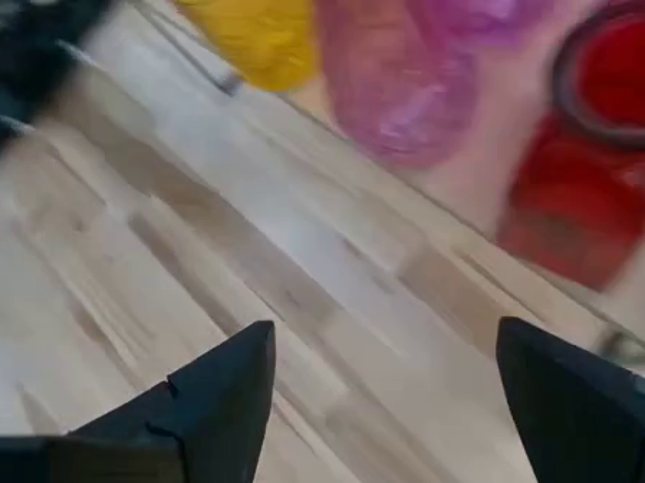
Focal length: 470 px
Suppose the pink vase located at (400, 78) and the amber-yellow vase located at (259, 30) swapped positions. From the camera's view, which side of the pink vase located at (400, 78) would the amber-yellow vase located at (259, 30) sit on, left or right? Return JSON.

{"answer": "right"}

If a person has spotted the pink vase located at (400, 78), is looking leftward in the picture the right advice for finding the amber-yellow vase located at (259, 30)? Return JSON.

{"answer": "yes"}

